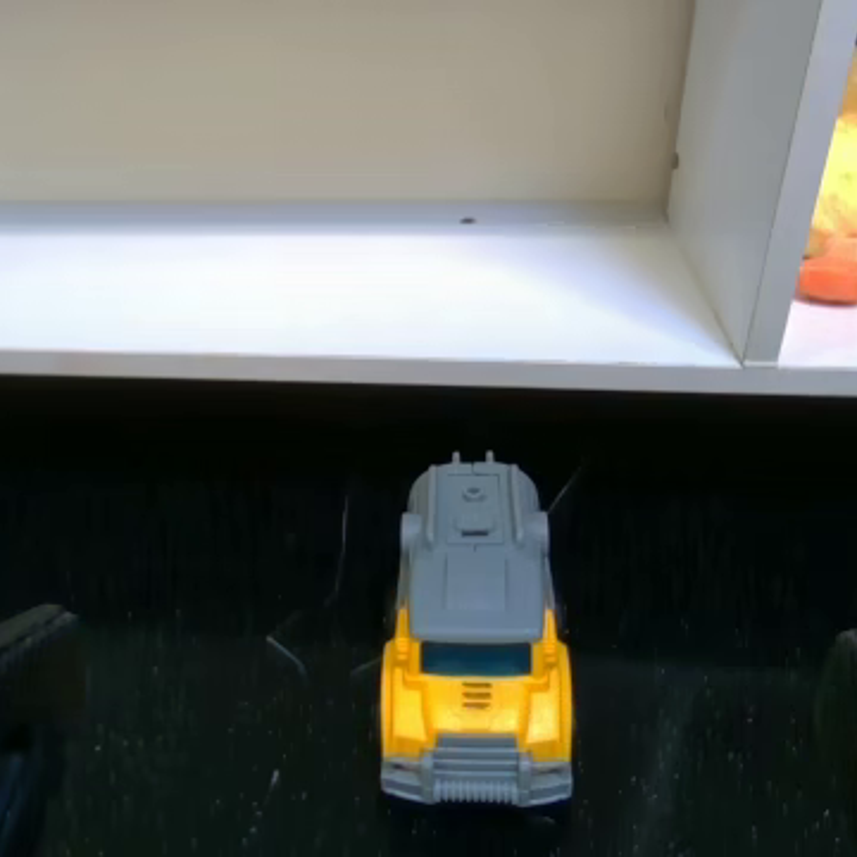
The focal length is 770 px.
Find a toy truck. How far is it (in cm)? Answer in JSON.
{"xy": [472, 662], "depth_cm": 22.4}
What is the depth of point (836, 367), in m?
0.291
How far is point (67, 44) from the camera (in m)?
0.440
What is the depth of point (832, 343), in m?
0.304
